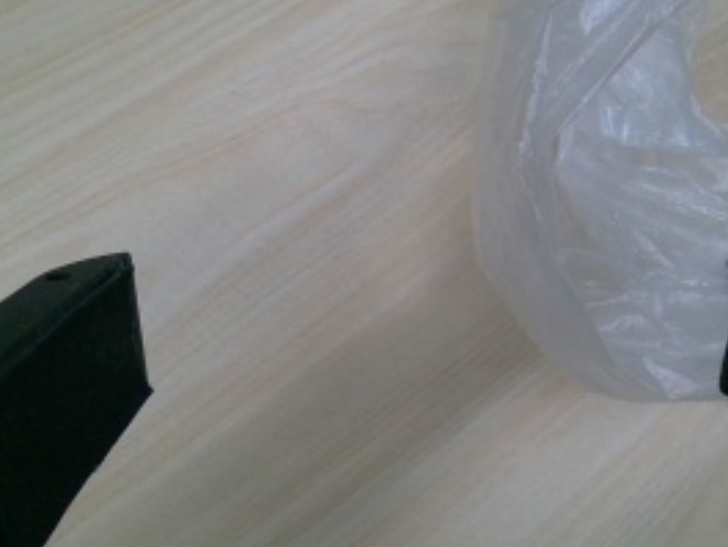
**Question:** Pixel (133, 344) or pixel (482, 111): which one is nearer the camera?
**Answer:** pixel (133, 344)

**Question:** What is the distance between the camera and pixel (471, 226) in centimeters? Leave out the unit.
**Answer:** 19.4

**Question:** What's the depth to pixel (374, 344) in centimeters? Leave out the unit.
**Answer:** 18.4

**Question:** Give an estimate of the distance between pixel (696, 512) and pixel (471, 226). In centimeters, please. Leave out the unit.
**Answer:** 11.1

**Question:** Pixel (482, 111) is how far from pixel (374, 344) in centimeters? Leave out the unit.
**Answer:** 8.9

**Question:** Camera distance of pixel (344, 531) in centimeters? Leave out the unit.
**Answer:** 17.1

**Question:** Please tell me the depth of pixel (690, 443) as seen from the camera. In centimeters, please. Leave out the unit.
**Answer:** 17.9

